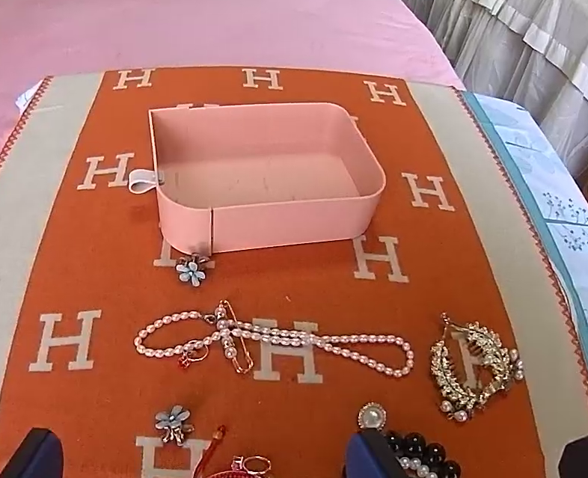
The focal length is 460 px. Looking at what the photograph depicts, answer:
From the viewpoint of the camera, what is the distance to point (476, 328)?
13.02 inches

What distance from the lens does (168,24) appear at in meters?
0.92

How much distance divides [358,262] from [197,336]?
0.14m

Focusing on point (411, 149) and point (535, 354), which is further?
point (411, 149)

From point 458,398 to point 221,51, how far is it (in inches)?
30.17

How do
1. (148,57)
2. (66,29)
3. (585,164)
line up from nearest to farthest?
1. (148,57)
2. (66,29)
3. (585,164)

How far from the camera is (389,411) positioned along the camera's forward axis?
28.0 cm

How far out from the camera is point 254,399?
0.27 m

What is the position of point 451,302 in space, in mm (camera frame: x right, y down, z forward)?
(126, 46, 348)

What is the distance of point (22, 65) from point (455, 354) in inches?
35.65

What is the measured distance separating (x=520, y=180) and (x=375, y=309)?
28.1cm

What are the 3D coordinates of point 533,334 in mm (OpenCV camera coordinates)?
(202, 70, 342)

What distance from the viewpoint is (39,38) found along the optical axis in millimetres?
853

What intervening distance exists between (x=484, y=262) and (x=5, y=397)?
390mm

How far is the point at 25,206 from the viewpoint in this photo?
1.147 ft

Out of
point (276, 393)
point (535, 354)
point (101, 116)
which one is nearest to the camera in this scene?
point (276, 393)

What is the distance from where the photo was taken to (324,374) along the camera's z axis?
11.45 inches

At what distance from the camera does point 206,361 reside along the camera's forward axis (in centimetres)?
28.4

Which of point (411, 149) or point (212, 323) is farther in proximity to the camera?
point (411, 149)

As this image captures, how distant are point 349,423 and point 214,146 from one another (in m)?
0.26

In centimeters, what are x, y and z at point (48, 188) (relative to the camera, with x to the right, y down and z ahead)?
(-21.4, -5.1, 36.7)

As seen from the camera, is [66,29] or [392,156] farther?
[66,29]

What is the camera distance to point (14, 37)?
0.86 metres
